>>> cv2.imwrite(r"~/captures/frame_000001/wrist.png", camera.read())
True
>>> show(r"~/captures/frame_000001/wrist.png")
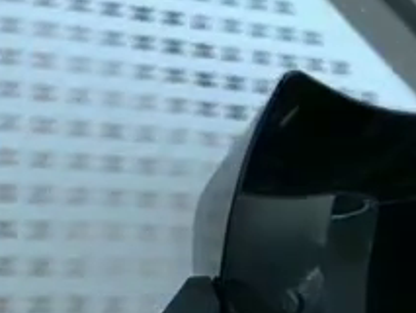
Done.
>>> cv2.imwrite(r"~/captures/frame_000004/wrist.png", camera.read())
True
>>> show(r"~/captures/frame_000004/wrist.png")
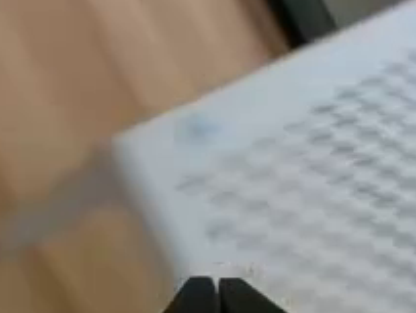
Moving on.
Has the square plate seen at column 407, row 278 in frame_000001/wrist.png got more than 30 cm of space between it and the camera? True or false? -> false
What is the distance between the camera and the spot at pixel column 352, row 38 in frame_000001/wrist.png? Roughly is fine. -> 26 cm
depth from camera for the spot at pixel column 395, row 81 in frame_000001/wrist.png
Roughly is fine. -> 26 cm
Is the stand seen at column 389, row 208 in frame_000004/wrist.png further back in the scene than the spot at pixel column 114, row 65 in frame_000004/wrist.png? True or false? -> false
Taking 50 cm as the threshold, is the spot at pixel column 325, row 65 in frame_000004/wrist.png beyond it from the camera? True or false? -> false
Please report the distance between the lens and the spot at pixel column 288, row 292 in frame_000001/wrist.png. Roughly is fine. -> 14 cm
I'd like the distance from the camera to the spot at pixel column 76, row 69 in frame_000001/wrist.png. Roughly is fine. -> 21 cm
